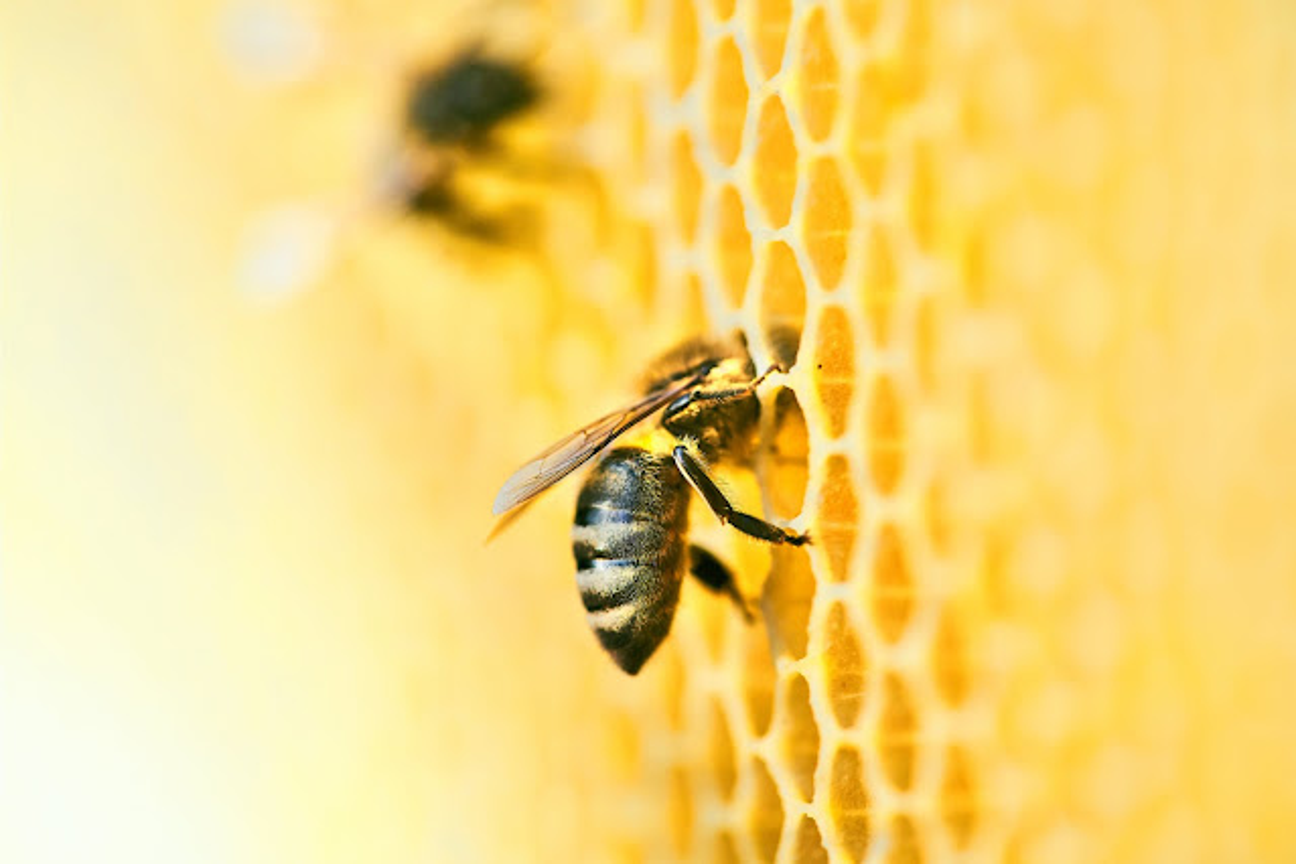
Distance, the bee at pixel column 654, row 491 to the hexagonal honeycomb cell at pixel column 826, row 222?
1.3 cm.
